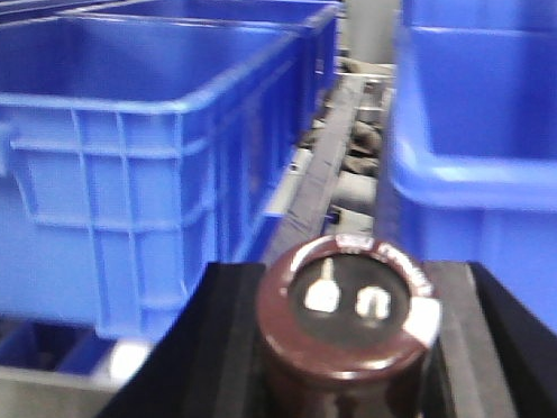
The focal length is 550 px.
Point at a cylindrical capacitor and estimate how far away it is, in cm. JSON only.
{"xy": [348, 309], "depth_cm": 8.6}
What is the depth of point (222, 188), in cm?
41.1
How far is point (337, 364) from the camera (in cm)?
7.6
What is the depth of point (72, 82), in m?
0.727
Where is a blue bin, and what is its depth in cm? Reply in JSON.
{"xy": [481, 187], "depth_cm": 24.4}
